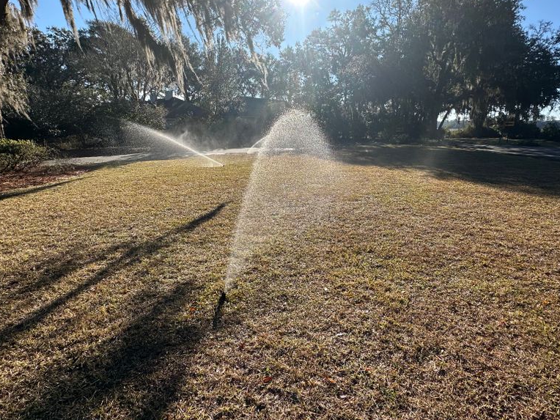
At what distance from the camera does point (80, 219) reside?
5079 millimetres

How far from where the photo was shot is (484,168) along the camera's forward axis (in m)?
9.97

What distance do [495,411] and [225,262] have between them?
2686 mm

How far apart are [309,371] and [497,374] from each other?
3.92 feet

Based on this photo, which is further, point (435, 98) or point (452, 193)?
point (435, 98)

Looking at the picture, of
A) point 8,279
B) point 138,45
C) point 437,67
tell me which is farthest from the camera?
point 437,67

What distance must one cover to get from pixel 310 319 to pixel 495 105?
3703 centimetres

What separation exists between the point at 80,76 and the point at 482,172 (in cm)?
2924

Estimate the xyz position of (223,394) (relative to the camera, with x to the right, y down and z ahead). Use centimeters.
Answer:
(-33, 109, 186)

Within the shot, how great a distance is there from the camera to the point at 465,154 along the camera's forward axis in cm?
1482

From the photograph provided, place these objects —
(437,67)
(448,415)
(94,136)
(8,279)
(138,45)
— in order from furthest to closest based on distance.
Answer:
(437,67) → (94,136) → (138,45) → (8,279) → (448,415)

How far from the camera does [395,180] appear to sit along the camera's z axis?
7.89 meters

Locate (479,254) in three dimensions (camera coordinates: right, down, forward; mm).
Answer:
(2437, 531, 3453)

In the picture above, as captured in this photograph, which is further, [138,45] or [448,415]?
[138,45]

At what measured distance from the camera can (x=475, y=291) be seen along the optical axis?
8.98ft

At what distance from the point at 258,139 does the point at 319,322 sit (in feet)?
77.3

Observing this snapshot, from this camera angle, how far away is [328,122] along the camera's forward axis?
22.8m

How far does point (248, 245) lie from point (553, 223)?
4744 millimetres

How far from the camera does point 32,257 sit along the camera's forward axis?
3725mm

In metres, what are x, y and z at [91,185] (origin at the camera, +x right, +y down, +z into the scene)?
(-4.85, -0.68, 7.88)

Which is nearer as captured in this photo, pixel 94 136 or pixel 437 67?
pixel 94 136

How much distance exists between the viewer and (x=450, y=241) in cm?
385

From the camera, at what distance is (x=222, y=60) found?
2631cm
